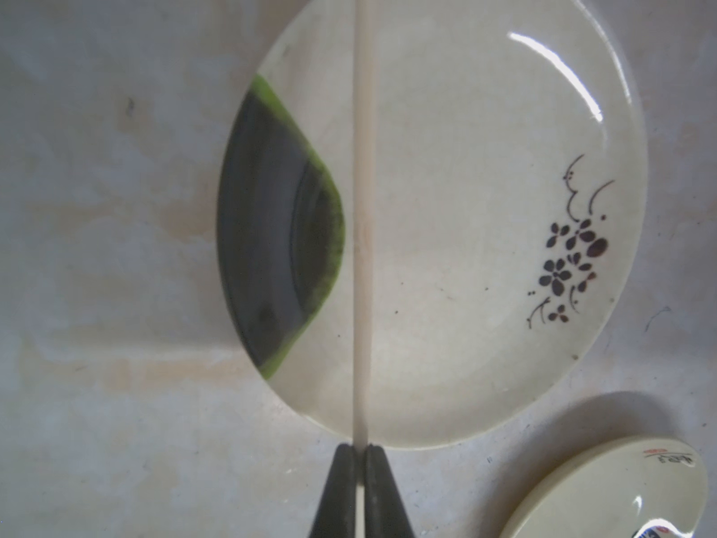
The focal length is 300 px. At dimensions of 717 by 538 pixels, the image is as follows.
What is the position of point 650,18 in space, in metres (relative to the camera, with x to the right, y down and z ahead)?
(0.106, -0.086, 0.117)

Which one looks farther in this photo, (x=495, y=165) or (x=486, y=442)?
(x=486, y=442)

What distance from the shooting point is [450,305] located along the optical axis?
123 mm

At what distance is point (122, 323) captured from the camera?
0.321 feet

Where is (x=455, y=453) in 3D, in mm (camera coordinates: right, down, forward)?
(49, 87, 149)

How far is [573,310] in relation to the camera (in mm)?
131

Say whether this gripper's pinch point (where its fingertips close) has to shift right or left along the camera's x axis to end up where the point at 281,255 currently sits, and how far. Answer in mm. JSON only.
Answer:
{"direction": "left", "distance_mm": 23}

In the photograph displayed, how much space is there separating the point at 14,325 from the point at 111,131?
65 millimetres

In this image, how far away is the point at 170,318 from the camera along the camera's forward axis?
101mm

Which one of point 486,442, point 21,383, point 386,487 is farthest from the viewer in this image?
point 486,442

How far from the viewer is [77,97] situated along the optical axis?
0.083 meters

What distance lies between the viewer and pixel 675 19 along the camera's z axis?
0.392 ft

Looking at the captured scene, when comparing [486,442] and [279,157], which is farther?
[486,442]

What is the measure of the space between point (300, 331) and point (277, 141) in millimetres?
58

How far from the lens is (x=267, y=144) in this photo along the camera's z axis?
89 millimetres

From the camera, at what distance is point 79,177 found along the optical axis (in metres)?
0.087

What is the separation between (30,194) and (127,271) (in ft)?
0.100

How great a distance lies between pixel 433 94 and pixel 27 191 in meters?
0.124

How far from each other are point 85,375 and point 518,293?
0.165 meters

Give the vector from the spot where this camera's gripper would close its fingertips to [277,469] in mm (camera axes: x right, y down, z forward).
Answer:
(-33, 26, 33)

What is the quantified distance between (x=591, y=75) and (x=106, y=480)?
228 mm

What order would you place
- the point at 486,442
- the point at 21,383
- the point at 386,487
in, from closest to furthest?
the point at 386,487
the point at 21,383
the point at 486,442

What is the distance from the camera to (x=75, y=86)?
0.082 meters

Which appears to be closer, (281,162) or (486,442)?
(281,162)

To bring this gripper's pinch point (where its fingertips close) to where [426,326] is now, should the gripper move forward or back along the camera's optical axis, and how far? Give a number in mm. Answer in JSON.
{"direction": "forward", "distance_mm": 30}

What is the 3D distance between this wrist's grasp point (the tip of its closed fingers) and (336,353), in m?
0.034

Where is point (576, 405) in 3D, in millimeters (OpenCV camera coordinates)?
(117, 69, 161)
